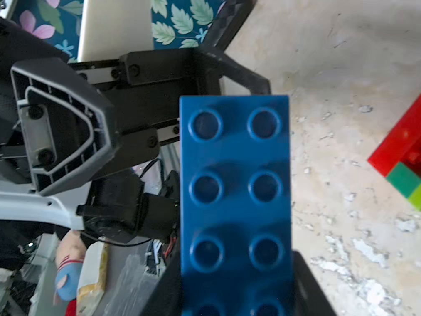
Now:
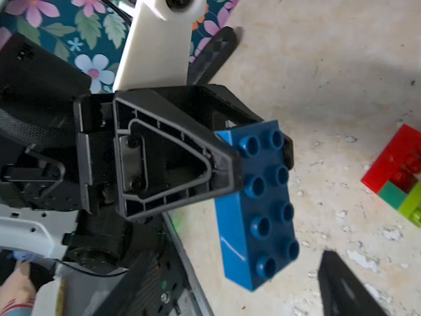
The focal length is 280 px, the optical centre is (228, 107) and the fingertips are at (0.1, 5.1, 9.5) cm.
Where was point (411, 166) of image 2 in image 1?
out of view
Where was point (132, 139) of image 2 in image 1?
[33, 109]
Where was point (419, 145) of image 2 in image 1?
out of view
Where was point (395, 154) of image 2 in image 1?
[411, 128]
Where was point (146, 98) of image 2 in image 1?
[43, 64]
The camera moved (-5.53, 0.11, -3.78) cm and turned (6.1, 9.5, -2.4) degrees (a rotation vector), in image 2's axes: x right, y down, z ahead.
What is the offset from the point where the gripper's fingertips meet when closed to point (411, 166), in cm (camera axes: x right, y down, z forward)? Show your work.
In image 1: out of view, so can't triangulate
Estimated depth ≈ 24.3 cm
Right of the camera ≈ 15.8 cm
Down from the camera ≈ 4.9 cm
Offset = (right, down, depth) − fingertips = (15.8, 4.9, 24.3) − (0.1, 5.1, 9.5) = (15.7, -0.2, 14.8) cm
If I closed now, would that point be between the fingertips? no
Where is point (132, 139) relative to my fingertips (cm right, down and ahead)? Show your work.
In image 1: (33, 109)
Lens distortion: small
With the camera's turn undone = (33, 109) rotated by (-6.1, -9.5, 2.4) degrees = (-48, 131)
Disparity in x = -48 − 132 = -180 px
Pixels from centre = -48 − 228 = -276 px
Depth = (focal length × move right − pixels from centre × move ahead) ÷ disparity = (280 × (-5.53) − (-276) × (-3.78)) ÷ (-180) = (-1548.4 − 1043.28) ÷ (-180) = -2591.68 ÷ (-180) = 14.4 cm
Right of the camera ≈ -5.0 cm
Down from the camera ≈ 1.5 cm
Offset = (right, down, depth) − fingertips = (-5.0, 1.5, 14.4) − (0.1, 5.1, 9.5) = (-5.1, -3.6, 4.9) cm
If I closed now, would that point be between the fingertips? no
